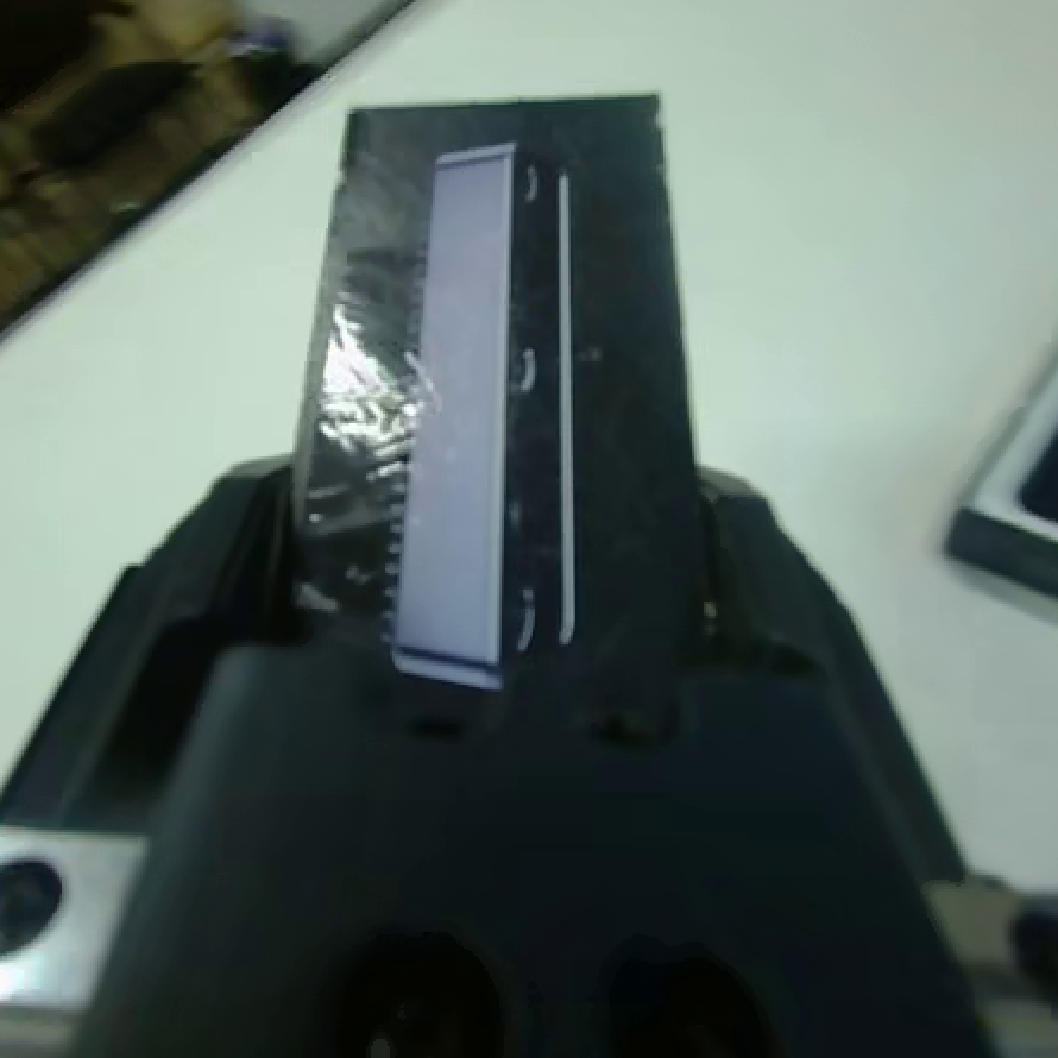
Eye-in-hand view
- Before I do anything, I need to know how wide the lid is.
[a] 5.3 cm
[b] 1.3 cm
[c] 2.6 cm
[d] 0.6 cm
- a
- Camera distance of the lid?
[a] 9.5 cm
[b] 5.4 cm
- a
